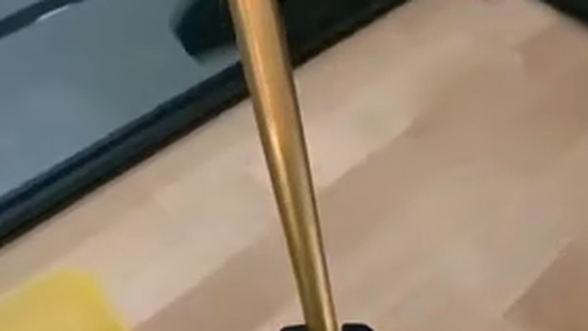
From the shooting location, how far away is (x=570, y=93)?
56.6cm

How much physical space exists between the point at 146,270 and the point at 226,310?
0.185ft

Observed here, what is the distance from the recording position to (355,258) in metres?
0.436

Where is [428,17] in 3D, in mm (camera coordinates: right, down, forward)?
(116, -127, 616)

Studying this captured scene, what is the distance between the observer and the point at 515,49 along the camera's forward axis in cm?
59.9

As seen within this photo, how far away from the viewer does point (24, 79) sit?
5.766 ft

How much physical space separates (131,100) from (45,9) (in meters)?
0.446

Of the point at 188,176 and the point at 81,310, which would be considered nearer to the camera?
the point at 81,310

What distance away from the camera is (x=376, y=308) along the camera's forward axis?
1.352ft

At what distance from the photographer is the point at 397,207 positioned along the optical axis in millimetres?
468

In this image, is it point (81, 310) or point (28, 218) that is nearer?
point (81, 310)

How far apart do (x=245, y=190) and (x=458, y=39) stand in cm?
25.2

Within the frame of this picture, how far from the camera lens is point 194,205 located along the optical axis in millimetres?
452

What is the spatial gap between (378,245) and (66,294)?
0.202 metres

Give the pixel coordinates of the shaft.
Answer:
(315,323)

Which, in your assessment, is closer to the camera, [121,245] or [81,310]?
[81,310]

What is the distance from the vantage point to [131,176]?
0.464m

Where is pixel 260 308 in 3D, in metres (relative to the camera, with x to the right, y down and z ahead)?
(-0.021, 0.086, 0.404)
